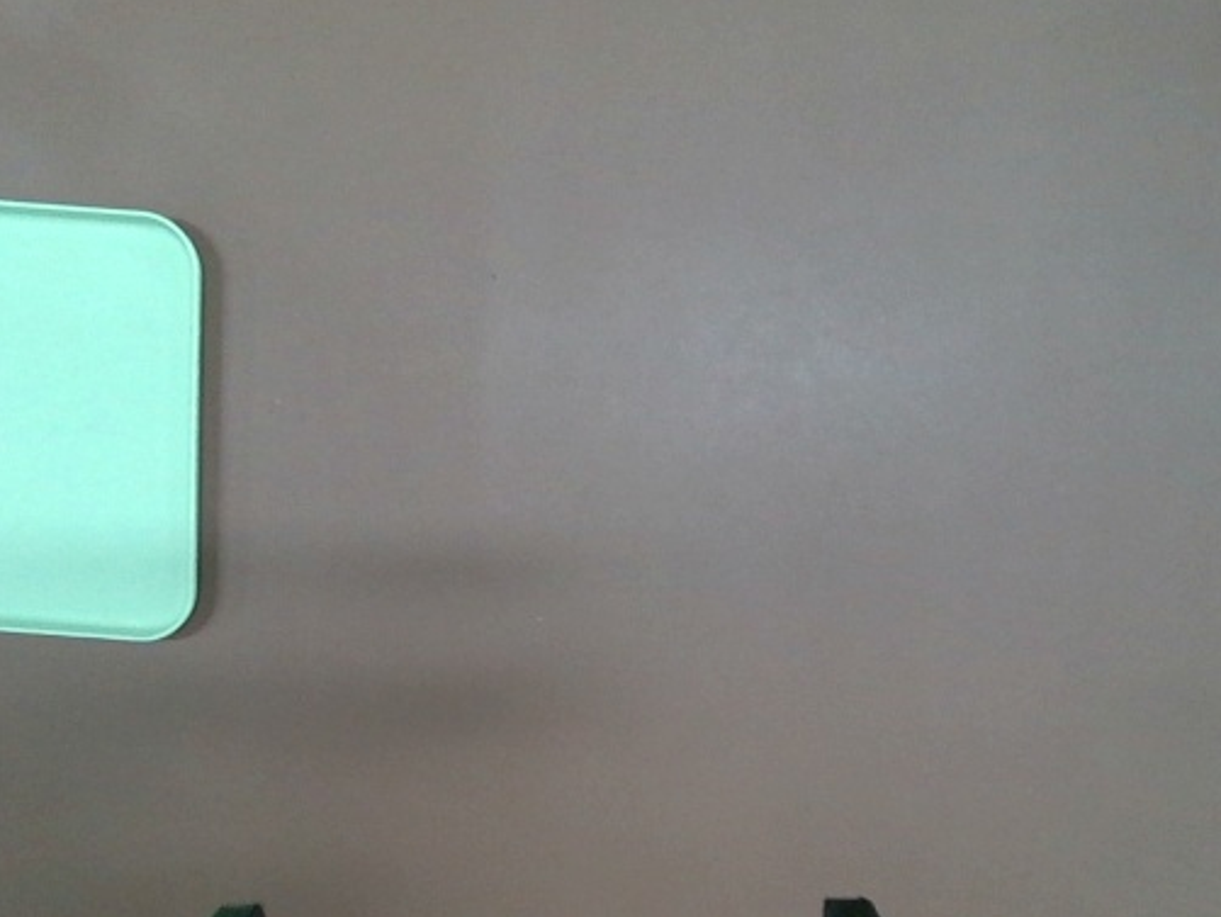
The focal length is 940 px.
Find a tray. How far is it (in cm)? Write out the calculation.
Position in the image: (10, 344)
Endpoints: (7, 632), (13, 203)
Apparent size = sqrt((13 - 7)**2 + (632 - 203)**2) = 429 px
True size ~ 26.8 cm
Depth = focal length * true size / apparent size = 940 * 26.8 / 429 = 58.7 cm
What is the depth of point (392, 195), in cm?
57.4
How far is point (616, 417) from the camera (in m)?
0.593
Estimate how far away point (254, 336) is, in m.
0.586
